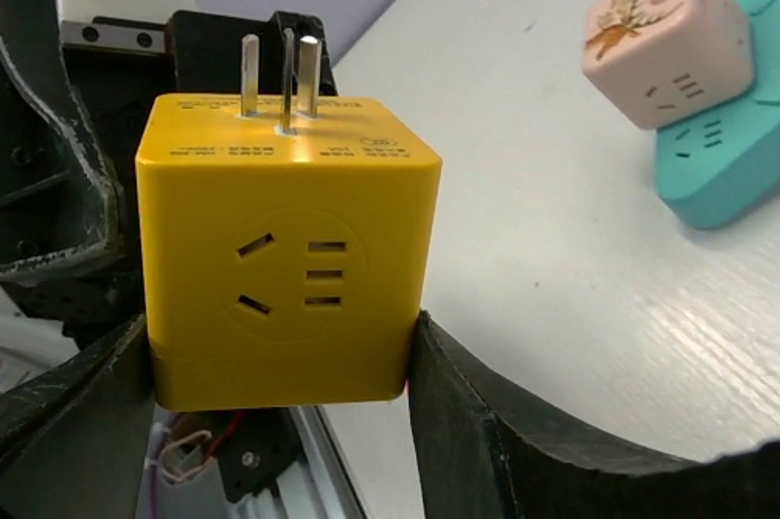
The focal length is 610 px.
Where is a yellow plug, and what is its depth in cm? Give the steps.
Location: (286, 219)
Opposite edges: (141, 229), (433, 214)
Size in the image = √((433 − 141)² + (229 − 214)²) = 292 px
Actual size ≈ 5.7 cm
Depth = focal length × actual size / size in the image = 610 × 5.7 / 292 = 11.9 cm
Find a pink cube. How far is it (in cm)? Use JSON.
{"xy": [667, 55], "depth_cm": 28.5}
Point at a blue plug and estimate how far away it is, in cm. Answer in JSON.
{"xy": [721, 160], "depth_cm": 28.7}
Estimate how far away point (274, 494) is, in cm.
42.9
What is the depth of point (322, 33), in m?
0.25
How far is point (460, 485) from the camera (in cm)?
9.6
